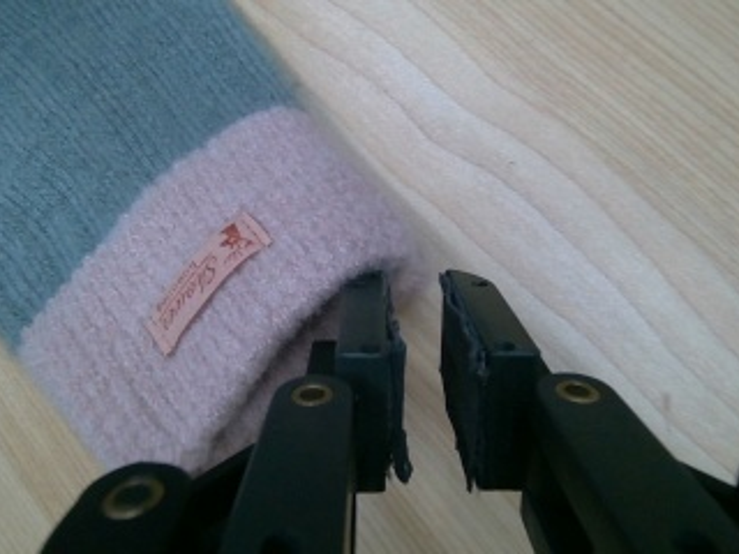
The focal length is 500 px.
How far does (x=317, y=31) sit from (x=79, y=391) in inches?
4.76

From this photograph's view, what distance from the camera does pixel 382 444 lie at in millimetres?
74

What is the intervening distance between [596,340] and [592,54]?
8.7cm

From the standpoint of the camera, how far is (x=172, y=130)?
0.14m

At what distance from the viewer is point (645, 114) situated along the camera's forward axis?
0.15m

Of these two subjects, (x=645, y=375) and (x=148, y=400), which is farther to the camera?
(x=645, y=375)

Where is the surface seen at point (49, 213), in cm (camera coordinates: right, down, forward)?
(-8.4, -1.7, 13.1)

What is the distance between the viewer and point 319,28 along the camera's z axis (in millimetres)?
155

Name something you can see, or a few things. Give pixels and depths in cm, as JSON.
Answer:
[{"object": "small orange label", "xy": [206, 280], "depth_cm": 10.0}, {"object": "pink cuff", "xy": [232, 347], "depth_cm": 9.7}]

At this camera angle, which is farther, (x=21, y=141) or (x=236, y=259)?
(x=21, y=141)

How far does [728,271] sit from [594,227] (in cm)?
3.8

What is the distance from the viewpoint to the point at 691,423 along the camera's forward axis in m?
0.13

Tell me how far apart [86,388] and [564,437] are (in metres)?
0.09

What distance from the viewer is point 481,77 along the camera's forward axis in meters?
0.15

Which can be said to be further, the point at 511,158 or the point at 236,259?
the point at 511,158

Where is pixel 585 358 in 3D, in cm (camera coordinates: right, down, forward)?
(5.7, 2.2, 13.2)

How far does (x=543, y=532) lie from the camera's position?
68 millimetres

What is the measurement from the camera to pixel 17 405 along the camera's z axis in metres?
0.13
